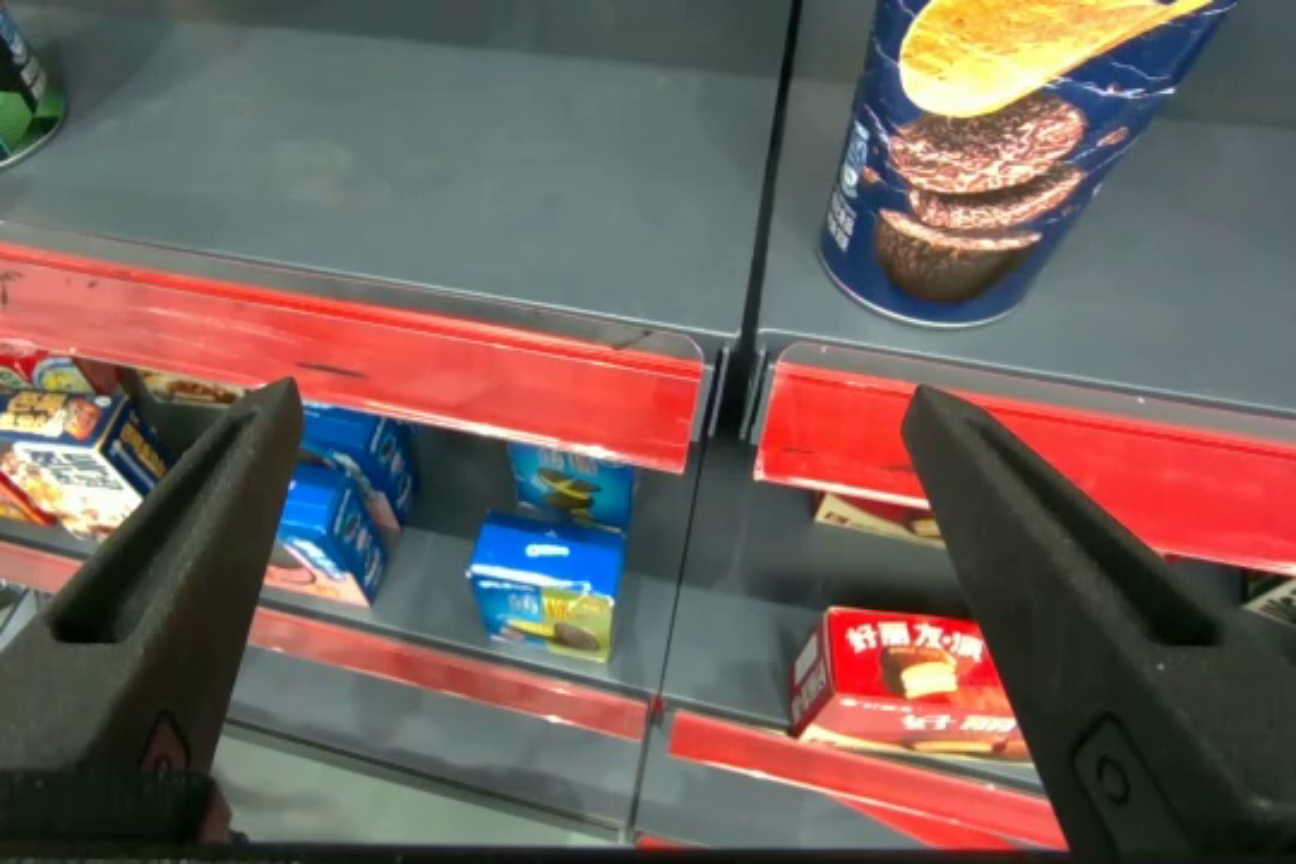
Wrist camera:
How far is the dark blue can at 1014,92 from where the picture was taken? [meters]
0.193 m or so.
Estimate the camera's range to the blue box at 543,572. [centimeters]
I'd say 51.0 cm.
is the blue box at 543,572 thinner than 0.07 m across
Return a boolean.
False
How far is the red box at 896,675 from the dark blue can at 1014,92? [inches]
I get 15.1 in.
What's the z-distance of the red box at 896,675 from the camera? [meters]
Around 0.483 m.
